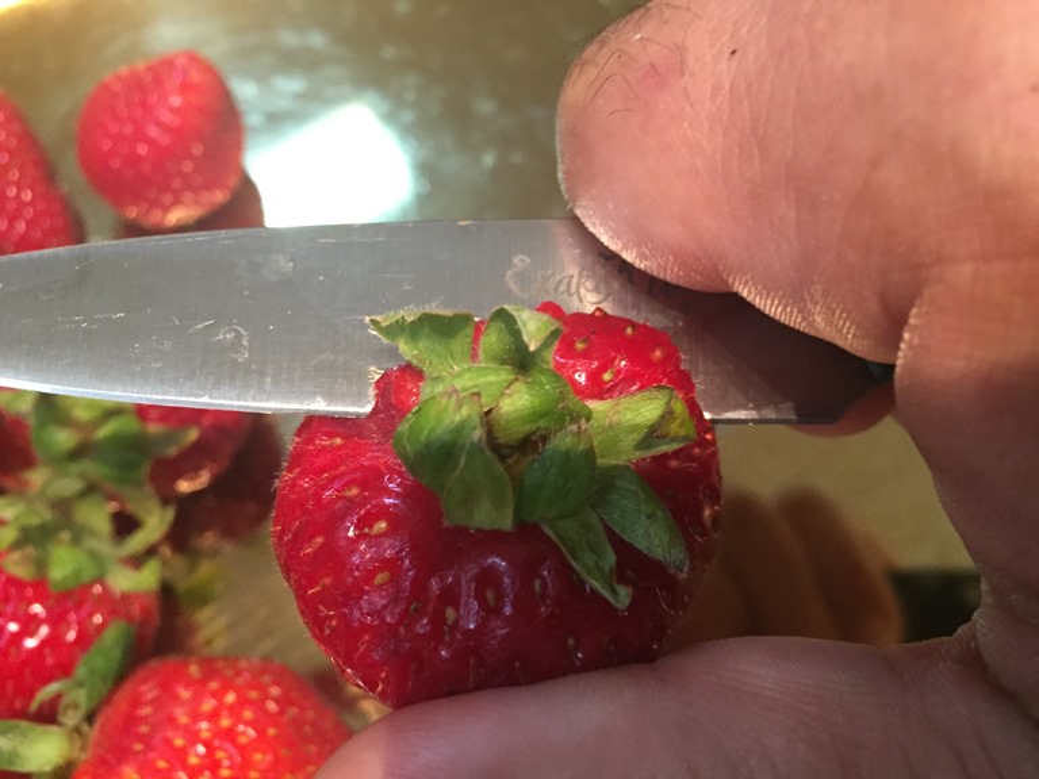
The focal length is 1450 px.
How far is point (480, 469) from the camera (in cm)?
13.2
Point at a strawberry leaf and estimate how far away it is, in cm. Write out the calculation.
Location: (456, 460)
Opposite edges: (421, 402), (497, 528)
Apparent size = √((497 − 421)² + (528 − 402)²) = 147 px
Actual size ≈ 1.3 cm
Distance = focal length × actual size / apparent size = 1450 × 1.3 / 147 = 12.8 cm
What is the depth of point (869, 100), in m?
0.15
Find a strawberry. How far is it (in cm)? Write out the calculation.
Location: (503, 505)
Opposite edges: (296, 602), (698, 411)
Apparent size = √((698 − 296)² + (602 − 411)²) = 445 px
Actual size ≈ 4.4 cm
Distance = focal length × actual size / apparent size = 1450 × 4.4 / 445 = 14.3 cm
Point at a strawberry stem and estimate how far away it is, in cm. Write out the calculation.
Location: (535, 441)
Opposite edges: (370, 319), (686, 555)
Apparent size = √((686 − 370)² + (555 − 319)²) = 394 px
Actual size ≈ 3.8 cm
Distance = focal length × actual size / apparent size = 1450 × 3.8 / 394 = 14.0 cm
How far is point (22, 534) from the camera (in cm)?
19.9
